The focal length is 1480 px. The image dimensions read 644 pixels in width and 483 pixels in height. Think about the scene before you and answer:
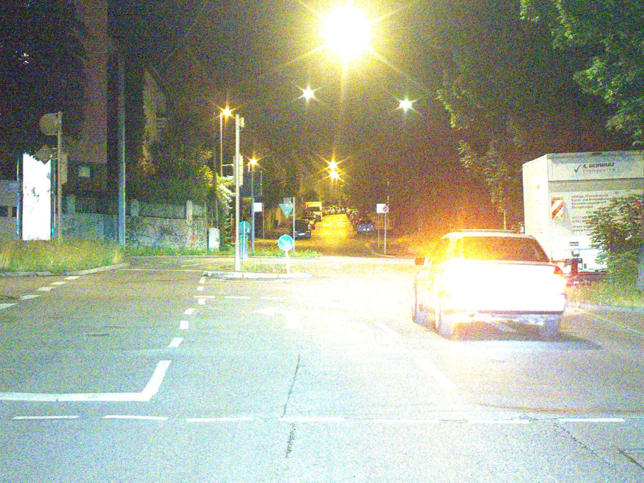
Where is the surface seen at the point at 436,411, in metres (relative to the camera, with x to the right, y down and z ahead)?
(0.95, 1.39, 12.21)

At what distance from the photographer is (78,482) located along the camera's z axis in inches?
345

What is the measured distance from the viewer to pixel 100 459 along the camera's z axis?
9.60 m

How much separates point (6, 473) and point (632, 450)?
13.9 feet

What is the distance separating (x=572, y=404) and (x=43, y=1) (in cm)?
4058

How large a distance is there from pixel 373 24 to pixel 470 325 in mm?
30287

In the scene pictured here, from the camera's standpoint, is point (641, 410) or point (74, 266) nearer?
point (641, 410)

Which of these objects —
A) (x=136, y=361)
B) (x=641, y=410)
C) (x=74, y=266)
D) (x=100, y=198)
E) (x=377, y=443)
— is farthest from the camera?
(x=100, y=198)

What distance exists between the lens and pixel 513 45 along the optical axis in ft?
141

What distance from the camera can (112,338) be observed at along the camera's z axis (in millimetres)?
19258

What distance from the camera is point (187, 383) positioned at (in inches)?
551

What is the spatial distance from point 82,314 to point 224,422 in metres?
12.2

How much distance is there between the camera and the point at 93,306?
82.9 ft

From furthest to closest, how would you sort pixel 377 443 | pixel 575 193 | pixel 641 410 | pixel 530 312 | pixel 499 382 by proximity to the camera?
pixel 575 193 → pixel 530 312 → pixel 499 382 → pixel 641 410 → pixel 377 443

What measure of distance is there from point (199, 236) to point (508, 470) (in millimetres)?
64087

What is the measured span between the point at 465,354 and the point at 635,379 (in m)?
3.12

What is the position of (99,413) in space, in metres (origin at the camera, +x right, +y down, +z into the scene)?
(-1.78, 1.37, 11.94)

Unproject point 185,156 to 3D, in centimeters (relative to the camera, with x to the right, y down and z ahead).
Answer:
(-698, -432, 7611)

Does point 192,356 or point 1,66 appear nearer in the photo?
point 192,356

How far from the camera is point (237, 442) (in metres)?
10.4

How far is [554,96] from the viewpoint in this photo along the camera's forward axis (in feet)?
143

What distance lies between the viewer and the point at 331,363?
634 inches

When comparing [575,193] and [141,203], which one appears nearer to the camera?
[575,193]
